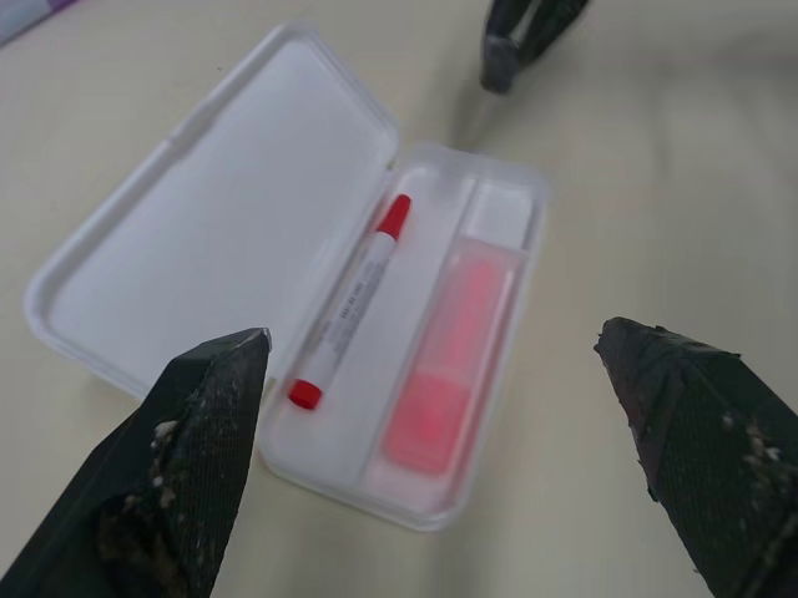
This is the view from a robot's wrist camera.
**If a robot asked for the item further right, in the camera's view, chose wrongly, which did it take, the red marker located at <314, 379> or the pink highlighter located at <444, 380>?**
The red marker.

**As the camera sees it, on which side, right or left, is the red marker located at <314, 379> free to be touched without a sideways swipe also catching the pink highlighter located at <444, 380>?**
Left.

